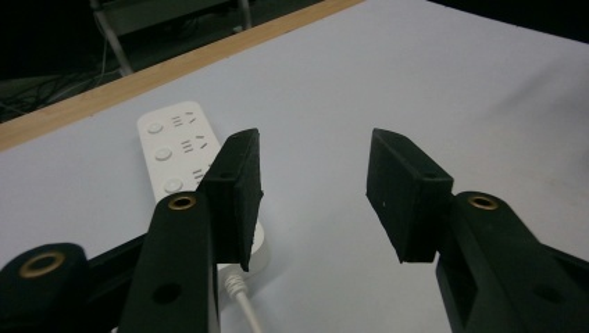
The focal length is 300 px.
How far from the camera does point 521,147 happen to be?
31.1cm

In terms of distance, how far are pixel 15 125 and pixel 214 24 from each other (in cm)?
199.1

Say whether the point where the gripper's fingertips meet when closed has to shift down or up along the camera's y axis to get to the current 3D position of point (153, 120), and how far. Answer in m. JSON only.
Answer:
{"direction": "up", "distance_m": 0.045}

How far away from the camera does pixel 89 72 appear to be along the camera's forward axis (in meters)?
1.713

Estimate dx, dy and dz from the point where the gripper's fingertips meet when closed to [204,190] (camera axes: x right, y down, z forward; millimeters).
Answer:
(-28, 11, -28)

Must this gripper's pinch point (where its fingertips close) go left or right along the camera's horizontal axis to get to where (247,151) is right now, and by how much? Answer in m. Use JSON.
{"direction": "left", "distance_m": 0.019}

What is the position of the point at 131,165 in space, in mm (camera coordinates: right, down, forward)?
(-170, -1, 312)

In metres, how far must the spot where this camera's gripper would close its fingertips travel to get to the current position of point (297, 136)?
0.230

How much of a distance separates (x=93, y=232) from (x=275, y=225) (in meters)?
0.158

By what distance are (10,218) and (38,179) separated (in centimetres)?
4.6

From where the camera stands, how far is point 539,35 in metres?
0.470

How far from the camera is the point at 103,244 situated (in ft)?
0.823

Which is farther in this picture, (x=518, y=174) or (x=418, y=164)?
(x=518, y=174)

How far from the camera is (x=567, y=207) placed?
0.855ft

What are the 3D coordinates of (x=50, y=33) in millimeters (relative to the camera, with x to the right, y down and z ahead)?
(-1113, -606, 1364)

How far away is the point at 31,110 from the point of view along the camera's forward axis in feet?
4.889

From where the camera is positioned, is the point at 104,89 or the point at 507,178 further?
the point at 104,89

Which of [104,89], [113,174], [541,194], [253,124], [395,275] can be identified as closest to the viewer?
[395,275]

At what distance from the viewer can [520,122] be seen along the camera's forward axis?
1.104ft

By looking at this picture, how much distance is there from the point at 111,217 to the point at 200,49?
0.359m

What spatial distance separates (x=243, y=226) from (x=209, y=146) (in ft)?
0.710

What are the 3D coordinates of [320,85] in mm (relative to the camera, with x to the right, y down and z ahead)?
(34, -109, 403)

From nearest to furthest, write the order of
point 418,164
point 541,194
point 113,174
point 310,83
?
1. point 418,164
2. point 541,194
3. point 113,174
4. point 310,83

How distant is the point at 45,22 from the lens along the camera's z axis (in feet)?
4.363

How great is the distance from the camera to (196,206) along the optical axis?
0.075 m

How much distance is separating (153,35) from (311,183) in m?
2.197

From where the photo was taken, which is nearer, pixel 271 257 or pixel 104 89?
pixel 271 257
